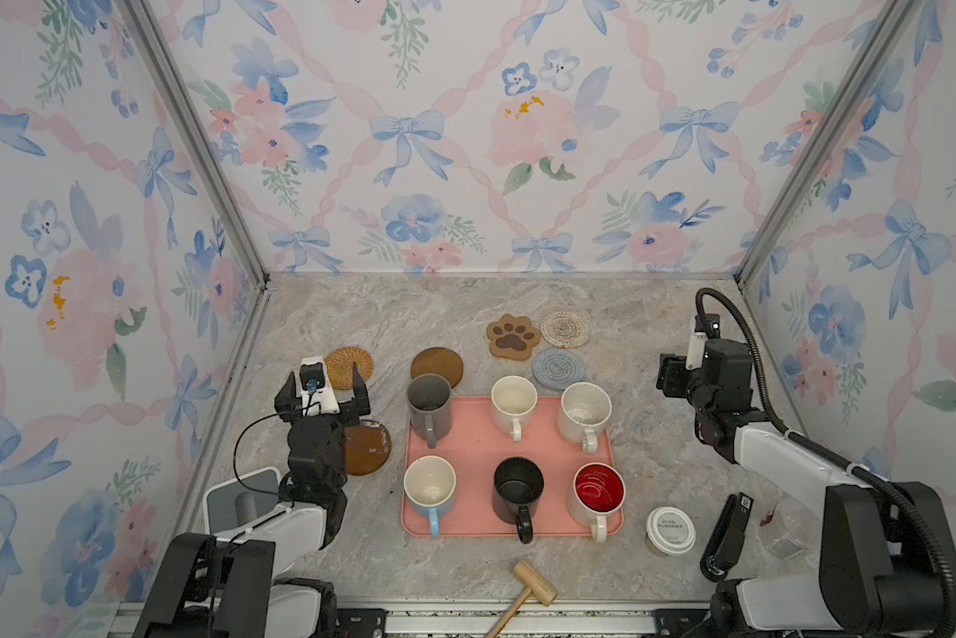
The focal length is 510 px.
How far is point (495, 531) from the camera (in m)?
0.85
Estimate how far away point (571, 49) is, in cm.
87.5
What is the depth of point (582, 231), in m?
1.17
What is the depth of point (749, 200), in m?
1.10
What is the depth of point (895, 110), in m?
0.83
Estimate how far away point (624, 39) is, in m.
0.86
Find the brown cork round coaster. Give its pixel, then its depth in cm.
(434, 361), 106.5 cm
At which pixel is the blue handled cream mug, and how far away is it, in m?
(430, 485), 0.893 m
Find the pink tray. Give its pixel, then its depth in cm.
(475, 442), 94.9 cm
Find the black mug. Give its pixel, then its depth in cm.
(519, 482), 88.8 cm
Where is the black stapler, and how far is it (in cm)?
(723, 548), 79.6 cm
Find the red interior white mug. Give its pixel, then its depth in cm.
(595, 494), 87.3 cm
